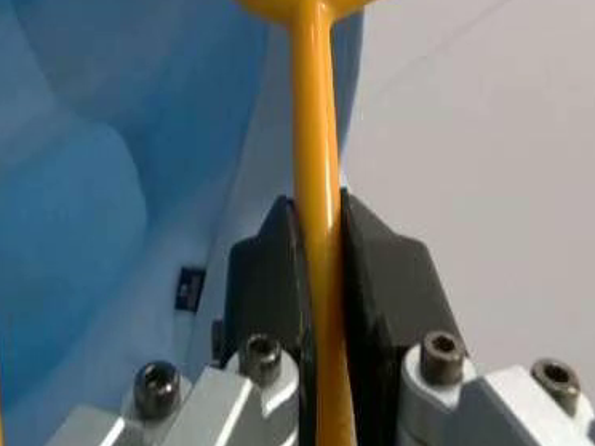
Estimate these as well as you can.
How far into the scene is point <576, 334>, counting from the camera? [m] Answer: 0.531
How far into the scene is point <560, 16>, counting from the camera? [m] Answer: 0.579
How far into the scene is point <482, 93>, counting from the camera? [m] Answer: 0.585
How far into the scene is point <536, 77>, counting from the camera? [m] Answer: 0.575
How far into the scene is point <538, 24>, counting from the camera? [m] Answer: 0.583
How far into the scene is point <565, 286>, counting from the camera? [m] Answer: 0.540
